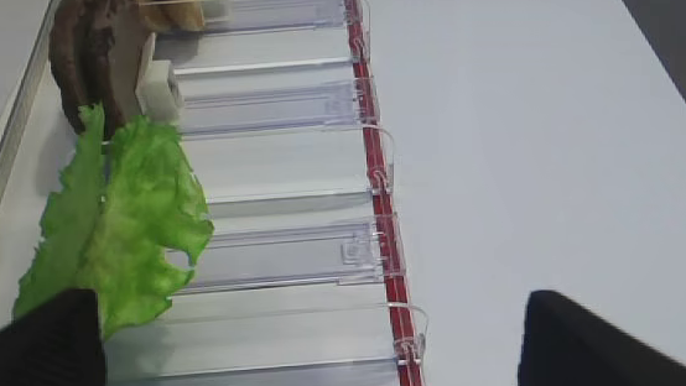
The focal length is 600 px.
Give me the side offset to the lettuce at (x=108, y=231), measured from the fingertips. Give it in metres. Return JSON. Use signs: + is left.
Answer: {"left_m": 0.092}
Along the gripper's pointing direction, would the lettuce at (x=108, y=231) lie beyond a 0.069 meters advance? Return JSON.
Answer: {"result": true}
